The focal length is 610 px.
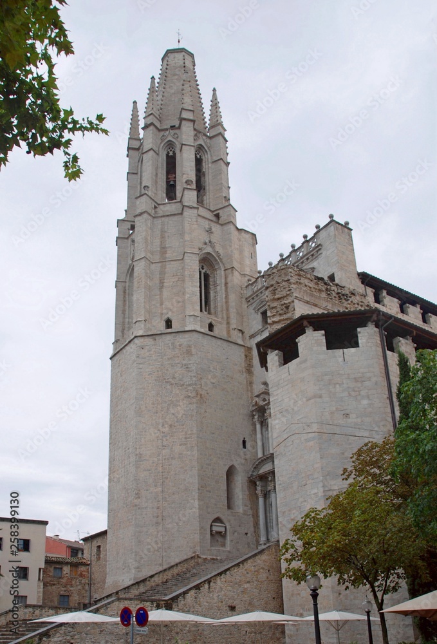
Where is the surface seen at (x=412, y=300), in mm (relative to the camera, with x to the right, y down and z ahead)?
(9813, -1092, 30891)

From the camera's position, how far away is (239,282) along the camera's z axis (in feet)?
108

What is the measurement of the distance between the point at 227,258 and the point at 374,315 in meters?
13.1

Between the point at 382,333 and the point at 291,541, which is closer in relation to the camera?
the point at 291,541

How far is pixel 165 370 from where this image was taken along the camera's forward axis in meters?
28.0

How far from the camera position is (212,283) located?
32562 millimetres

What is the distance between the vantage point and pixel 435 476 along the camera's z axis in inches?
486

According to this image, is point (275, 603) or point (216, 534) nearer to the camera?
point (275, 603)

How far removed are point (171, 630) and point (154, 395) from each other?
38.8ft

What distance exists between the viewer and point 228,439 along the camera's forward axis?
27672 mm

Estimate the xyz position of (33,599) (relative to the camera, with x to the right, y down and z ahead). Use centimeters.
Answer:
(-985, 1481, 3253)

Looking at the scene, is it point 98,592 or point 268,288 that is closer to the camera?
point 268,288

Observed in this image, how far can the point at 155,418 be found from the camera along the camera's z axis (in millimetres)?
27047

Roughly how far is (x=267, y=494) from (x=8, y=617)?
37.2ft

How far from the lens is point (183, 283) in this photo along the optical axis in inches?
1197

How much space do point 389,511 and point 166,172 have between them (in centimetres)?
2618

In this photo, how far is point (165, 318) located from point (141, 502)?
886 cm

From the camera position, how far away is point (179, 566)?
2347 cm

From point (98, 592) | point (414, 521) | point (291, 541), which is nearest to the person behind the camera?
point (414, 521)

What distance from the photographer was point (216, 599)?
18.4m

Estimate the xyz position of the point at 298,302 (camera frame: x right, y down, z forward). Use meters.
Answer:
(3.34, -0.82, 25.33)

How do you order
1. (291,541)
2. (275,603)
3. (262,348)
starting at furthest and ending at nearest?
(262,348) > (275,603) > (291,541)

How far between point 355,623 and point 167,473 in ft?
34.5
